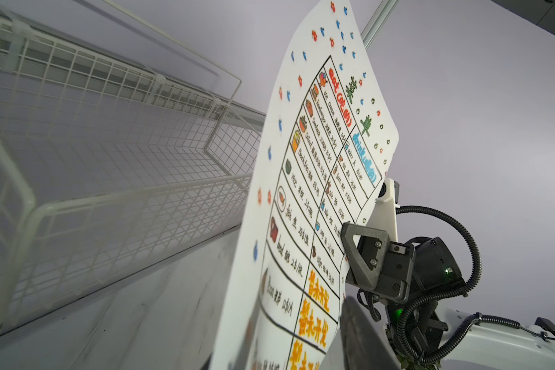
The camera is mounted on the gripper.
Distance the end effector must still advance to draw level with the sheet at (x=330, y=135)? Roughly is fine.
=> about 12 centimetres
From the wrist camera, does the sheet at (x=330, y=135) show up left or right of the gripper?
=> right
